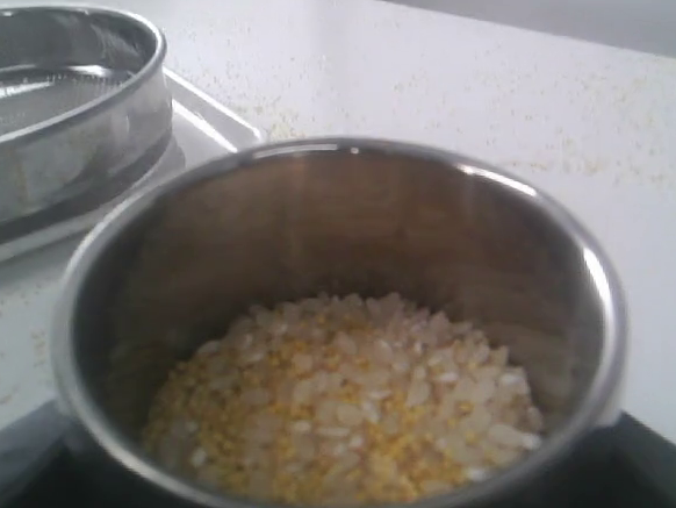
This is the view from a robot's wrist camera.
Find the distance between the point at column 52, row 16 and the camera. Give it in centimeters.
38

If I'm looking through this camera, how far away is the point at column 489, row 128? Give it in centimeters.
33

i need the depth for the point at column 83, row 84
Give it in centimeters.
38

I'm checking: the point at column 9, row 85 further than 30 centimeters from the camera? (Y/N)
Y.

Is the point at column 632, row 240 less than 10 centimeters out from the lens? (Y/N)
N.

